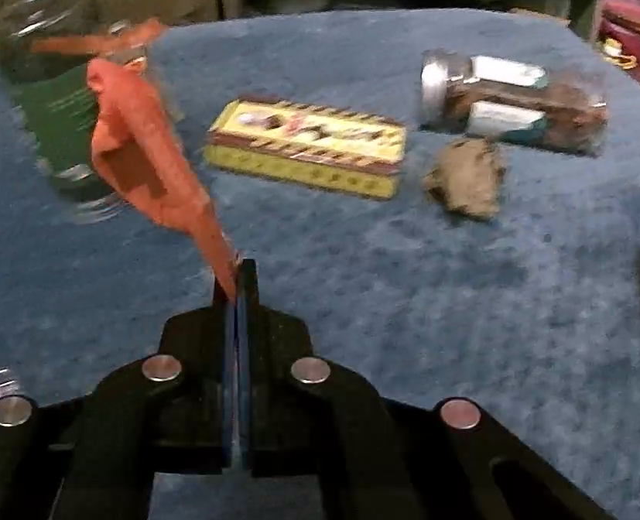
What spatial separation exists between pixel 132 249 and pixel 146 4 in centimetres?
55.0

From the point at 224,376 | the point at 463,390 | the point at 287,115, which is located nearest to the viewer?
the point at 224,376

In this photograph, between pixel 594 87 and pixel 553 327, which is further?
pixel 594 87

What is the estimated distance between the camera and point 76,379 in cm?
19.5

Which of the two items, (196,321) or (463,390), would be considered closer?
(196,321)

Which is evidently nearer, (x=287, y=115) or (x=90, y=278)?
(x=90, y=278)

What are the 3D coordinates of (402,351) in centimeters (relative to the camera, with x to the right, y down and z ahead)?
(3.9, 4.4, 22.1)

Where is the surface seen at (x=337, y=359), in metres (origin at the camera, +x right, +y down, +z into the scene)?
(0.009, 0.046, 0.218)

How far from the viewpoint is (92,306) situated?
22.2 centimetres

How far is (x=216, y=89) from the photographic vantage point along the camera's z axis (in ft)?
1.158

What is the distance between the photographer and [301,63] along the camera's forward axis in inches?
14.94

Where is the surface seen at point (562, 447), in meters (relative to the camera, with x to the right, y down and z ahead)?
(0.112, 0.089, 0.186)

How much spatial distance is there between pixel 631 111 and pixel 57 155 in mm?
473

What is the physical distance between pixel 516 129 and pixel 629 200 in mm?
103

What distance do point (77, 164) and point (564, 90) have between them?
329 mm

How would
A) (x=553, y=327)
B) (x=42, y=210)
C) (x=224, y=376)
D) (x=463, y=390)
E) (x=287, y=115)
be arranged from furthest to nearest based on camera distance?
(x=287, y=115), (x=42, y=210), (x=553, y=327), (x=463, y=390), (x=224, y=376)

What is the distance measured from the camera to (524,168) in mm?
315

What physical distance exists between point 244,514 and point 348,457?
0.127 m

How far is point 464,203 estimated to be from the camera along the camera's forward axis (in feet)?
0.837

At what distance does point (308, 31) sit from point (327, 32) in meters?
0.019

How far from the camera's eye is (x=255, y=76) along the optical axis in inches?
14.35

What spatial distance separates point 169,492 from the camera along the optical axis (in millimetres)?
169

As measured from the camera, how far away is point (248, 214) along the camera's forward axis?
27.5 cm
